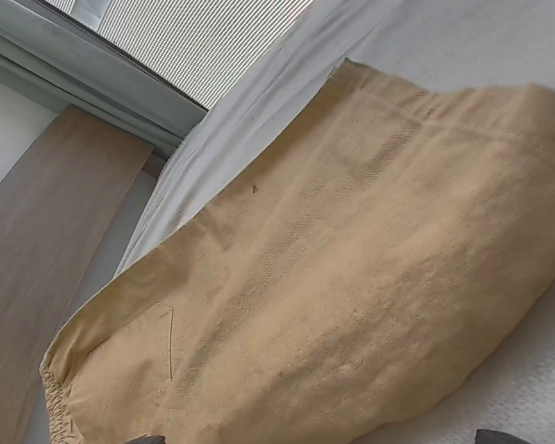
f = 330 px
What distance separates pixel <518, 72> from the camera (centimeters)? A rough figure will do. 13cm
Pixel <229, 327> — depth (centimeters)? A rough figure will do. 17cm
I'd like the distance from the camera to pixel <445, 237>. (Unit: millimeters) 90mm
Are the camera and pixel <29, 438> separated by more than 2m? no
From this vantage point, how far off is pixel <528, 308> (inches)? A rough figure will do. 3in
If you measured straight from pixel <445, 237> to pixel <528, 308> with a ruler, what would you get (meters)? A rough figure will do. 0.03m
